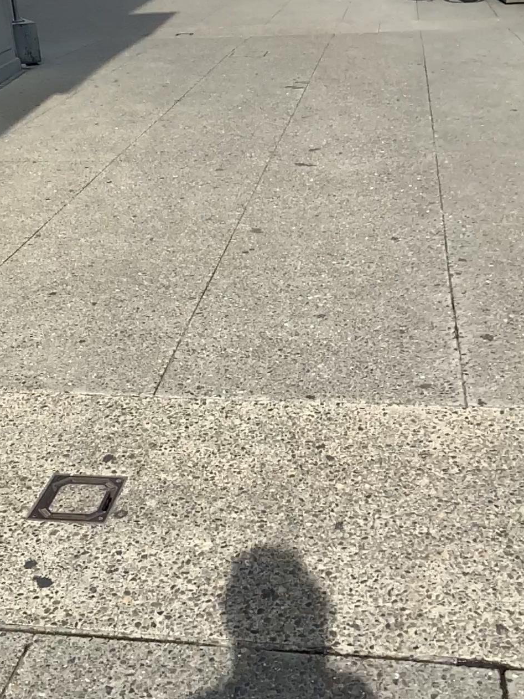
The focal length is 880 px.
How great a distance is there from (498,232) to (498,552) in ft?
8.32

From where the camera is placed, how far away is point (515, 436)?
115 inches

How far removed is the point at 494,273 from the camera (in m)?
4.12

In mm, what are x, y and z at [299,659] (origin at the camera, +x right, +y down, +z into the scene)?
(88, 727, 2040)

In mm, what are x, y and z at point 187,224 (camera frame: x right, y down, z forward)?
(-412, -692, 4906)

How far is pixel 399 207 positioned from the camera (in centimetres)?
494

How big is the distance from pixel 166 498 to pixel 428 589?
2.83 ft

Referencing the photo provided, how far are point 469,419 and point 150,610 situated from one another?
1351 mm

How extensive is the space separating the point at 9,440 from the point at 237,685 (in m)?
1.42

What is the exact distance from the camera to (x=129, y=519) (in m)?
2.62

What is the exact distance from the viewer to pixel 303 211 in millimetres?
4961

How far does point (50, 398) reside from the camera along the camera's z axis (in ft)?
10.8

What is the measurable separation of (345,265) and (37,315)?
1464 mm

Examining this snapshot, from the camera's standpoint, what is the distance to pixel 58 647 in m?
2.10

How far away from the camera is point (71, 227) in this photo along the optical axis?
197 inches

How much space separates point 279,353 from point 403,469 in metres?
0.92

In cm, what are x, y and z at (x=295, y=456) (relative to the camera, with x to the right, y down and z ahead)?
(11, 35, 288)

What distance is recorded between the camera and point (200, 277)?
13.9 ft

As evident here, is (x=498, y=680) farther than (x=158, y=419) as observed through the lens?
No
